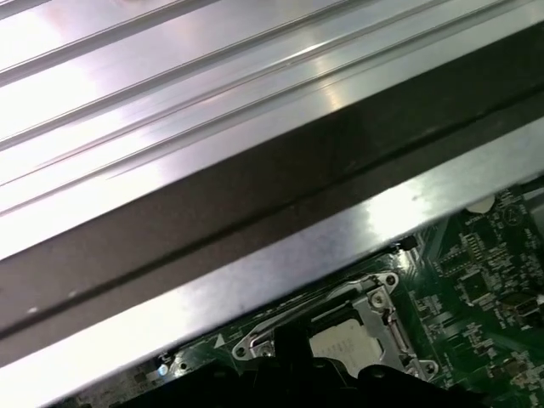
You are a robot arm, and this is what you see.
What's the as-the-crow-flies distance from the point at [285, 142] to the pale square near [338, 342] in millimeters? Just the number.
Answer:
169
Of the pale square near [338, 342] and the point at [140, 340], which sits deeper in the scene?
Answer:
pale square near [338, 342]
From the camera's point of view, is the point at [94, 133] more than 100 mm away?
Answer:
yep
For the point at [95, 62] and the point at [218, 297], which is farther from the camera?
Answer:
point at [95, 62]
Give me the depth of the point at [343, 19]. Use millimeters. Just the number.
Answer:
215
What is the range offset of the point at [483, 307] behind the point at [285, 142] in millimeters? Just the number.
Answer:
157
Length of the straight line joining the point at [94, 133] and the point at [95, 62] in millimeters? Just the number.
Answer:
44
